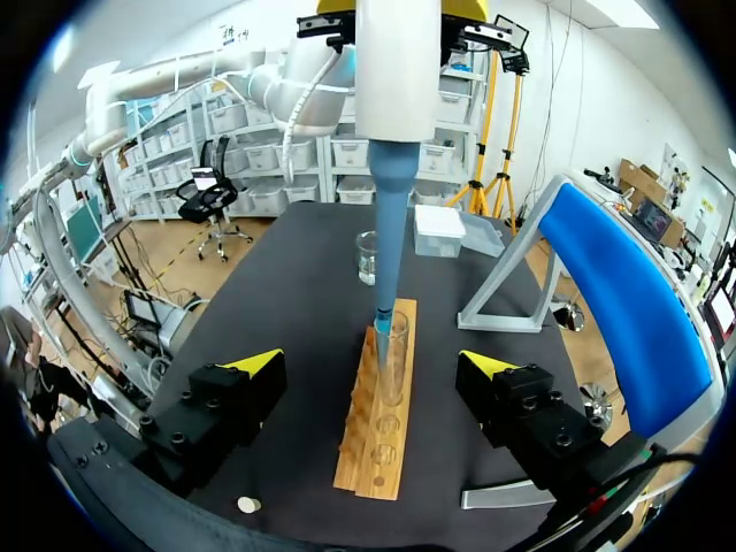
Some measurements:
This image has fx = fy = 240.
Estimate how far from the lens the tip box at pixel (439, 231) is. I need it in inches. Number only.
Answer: 19.4
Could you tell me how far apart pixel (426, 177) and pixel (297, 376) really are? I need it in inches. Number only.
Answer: 68.6
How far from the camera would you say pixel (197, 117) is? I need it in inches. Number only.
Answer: 63.0
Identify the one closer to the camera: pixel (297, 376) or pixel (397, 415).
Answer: pixel (397, 415)
